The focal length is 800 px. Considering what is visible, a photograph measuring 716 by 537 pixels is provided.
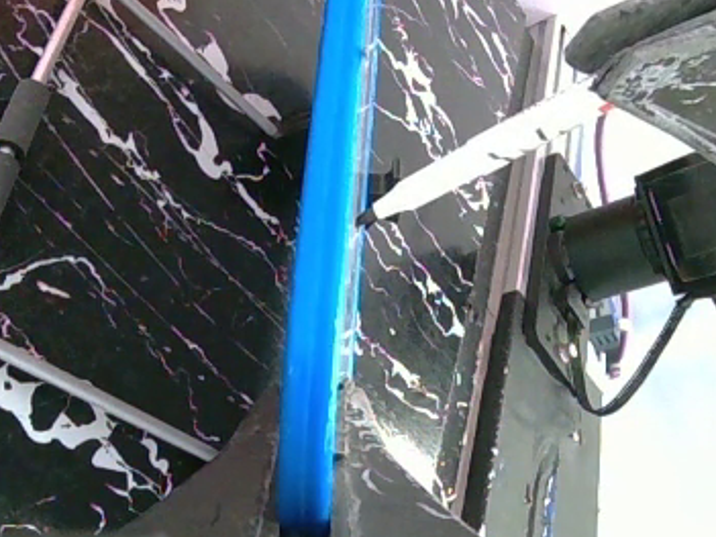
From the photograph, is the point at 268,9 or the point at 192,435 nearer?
the point at 192,435

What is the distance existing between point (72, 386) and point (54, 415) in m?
0.010

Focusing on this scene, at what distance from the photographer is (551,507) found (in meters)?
0.455

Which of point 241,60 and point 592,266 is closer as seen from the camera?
point 241,60

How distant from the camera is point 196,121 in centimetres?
31.7

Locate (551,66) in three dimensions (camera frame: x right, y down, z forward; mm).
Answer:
(160, -167, 676)

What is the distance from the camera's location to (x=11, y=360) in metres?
0.221

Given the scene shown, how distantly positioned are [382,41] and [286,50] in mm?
98

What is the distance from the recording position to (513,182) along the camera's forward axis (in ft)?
1.816

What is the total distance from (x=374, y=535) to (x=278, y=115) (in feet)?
0.983

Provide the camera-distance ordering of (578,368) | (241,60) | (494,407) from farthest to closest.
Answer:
1. (578,368)
2. (494,407)
3. (241,60)

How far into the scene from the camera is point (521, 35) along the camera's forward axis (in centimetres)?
67.4

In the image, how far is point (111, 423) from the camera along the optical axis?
0.242m

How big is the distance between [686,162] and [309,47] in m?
0.242

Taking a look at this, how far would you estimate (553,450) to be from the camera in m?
0.479

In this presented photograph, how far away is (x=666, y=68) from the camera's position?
189mm

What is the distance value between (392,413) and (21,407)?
0.596 ft

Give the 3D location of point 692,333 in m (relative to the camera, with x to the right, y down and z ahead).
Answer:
(0.336, 0.066, 0.814)

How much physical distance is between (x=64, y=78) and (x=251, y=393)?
13.0 centimetres

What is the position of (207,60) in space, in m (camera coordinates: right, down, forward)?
(-0.064, -0.087, 0.335)

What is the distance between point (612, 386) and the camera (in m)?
0.592

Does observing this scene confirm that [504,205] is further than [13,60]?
Yes

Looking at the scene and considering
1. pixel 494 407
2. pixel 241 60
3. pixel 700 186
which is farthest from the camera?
pixel 700 186
